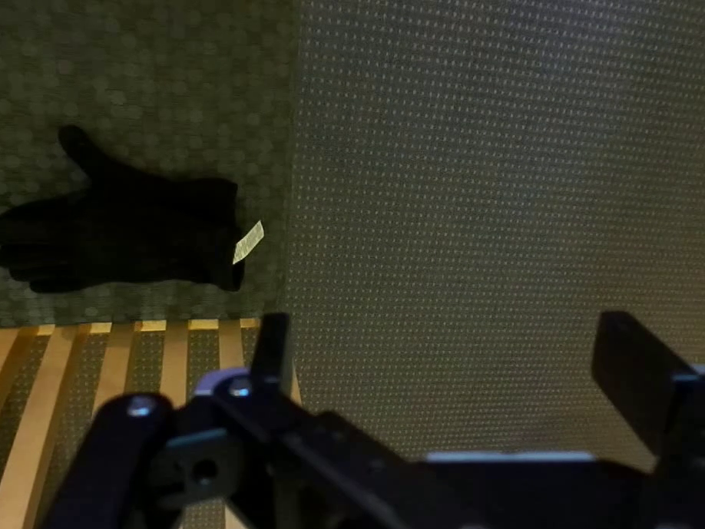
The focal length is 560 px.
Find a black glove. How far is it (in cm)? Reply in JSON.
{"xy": [130, 229], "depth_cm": 56.7}
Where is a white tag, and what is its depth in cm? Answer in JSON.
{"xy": [247, 242], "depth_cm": 62.7}
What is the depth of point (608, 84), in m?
1.415
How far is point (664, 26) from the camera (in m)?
1.381
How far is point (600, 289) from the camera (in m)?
1.712
